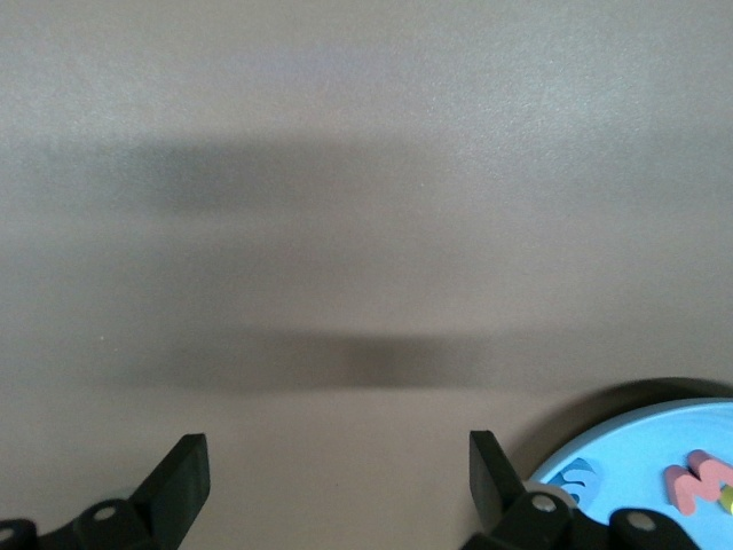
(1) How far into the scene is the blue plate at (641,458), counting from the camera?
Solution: ~22.5 cm
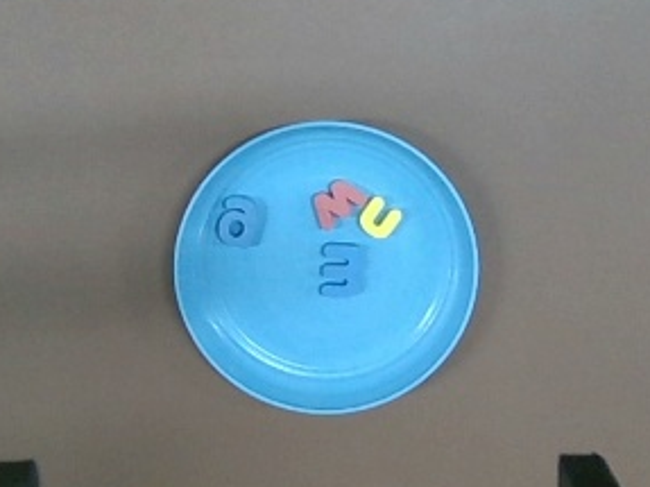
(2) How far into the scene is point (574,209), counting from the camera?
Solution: ~58.1 cm
